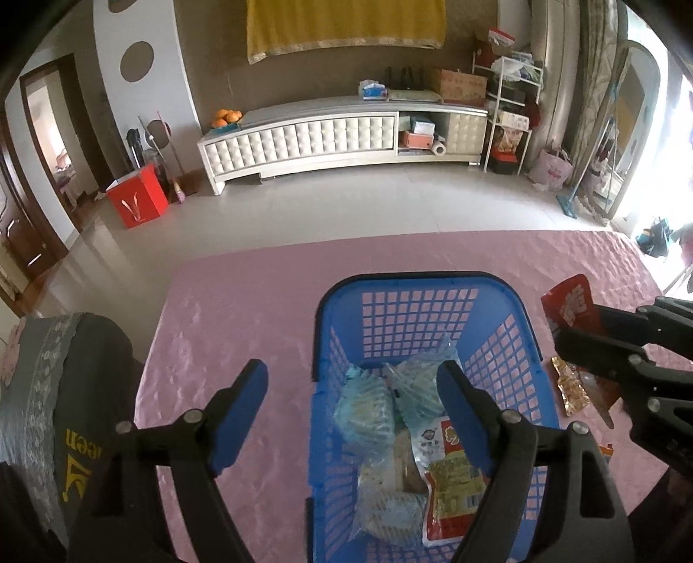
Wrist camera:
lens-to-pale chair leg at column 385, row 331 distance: not found
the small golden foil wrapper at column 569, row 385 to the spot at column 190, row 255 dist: 56.1 in
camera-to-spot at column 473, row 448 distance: 2.8 in
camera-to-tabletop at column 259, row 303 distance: 14.6 in
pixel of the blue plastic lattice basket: column 416, row 286
